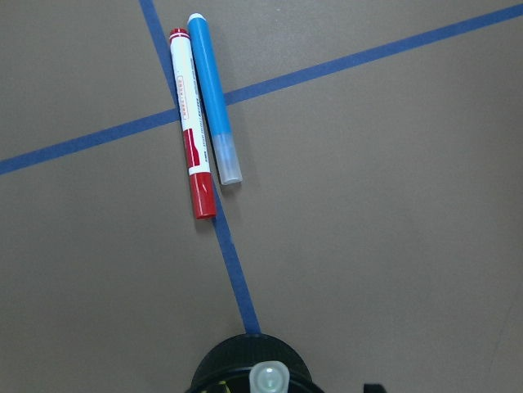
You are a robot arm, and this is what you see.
Planning a pinch grasp on the red-capped white marker: how wide is it?
1.5 cm.
What would a ruler say the red-capped white marker is, lengthwise?
14.4 cm.
how far away is the red-capped white marker from the camera in this shot
26.3 cm.
